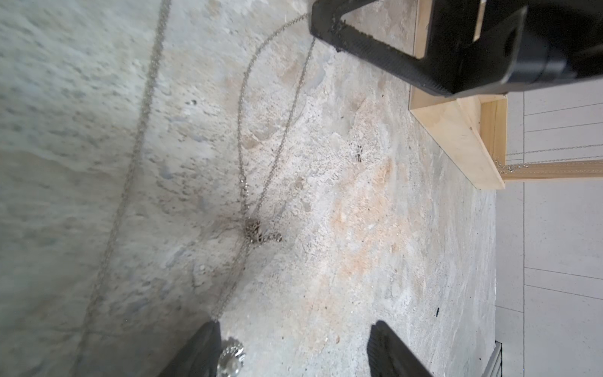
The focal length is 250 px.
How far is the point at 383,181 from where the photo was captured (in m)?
0.200

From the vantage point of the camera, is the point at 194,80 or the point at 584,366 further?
the point at 584,366

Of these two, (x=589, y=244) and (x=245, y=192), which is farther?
(x=589, y=244)

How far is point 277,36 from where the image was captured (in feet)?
0.399

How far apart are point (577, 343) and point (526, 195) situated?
0.967ft

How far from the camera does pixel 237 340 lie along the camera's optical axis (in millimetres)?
106

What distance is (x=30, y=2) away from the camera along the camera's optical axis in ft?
0.206

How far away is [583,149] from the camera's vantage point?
55.4 centimetres

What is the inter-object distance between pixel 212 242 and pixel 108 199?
3.7cm

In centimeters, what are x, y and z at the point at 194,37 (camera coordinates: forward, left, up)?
(9.3, 4.0, 5.3)

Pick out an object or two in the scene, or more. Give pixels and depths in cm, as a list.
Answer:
- round sparkling silver pendant [230, 356]: 10.3 cm

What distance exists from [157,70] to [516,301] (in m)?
0.817

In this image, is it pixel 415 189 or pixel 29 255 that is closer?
pixel 29 255

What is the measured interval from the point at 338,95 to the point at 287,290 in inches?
4.31

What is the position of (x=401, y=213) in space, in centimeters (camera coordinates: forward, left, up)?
(22.2, -8.6, -2.0)

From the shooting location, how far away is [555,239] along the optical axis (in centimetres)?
57.6

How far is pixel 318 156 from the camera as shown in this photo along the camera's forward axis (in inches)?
5.65

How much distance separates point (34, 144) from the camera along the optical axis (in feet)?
0.208
